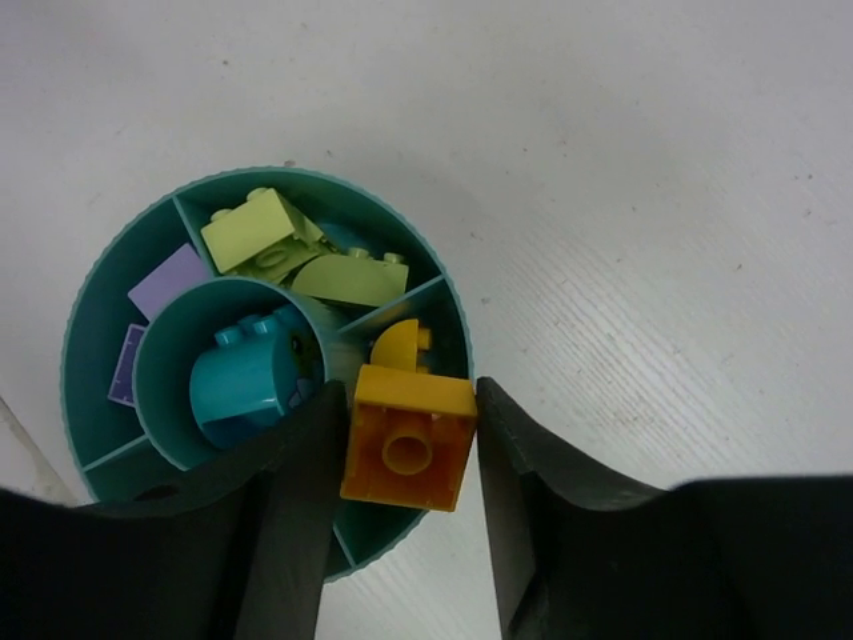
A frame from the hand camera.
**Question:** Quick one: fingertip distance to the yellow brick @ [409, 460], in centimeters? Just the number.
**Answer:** 2.0

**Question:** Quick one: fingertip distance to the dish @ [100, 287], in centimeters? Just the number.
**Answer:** 12.9

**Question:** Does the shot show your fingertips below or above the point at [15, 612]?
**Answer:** above

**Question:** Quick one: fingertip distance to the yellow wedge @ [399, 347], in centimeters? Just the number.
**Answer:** 6.2

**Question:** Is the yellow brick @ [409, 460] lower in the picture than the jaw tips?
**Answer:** yes

